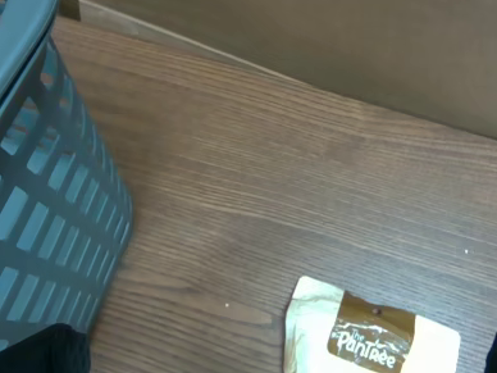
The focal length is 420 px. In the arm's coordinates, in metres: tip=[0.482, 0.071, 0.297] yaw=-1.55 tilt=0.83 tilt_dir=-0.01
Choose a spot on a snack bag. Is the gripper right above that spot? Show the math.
Snack bag: pixel (372, 355)
Where the gripper would land: (270, 362)
Offset right in the image ≈ 0.086 m
Offset up in the image ≈ 0.006 m
Image right, in the arm's axes = (cos(yaw), sin(yaw)) = (cos(-1.55), sin(-1.55)) = (0.021, -1.000)
Image up, in the arm's axes = (-sin(yaw), cos(yaw)) = (1.000, 0.021)
Move = offset right × image right + offset up × image up = 0.086 × (0.021, -1.000) + 0.006 × (1.000, 0.021) = (0.008, -0.086) m
New position = tip + move = (0.482, 0.071) + (0.008, -0.086) = (0.490, -0.015) m
Length of the move = √(0.008² + (-0.086)²) = 0.086 m
Lined up (within 0.02 m)? 0.086 ≥ 0.02, so no
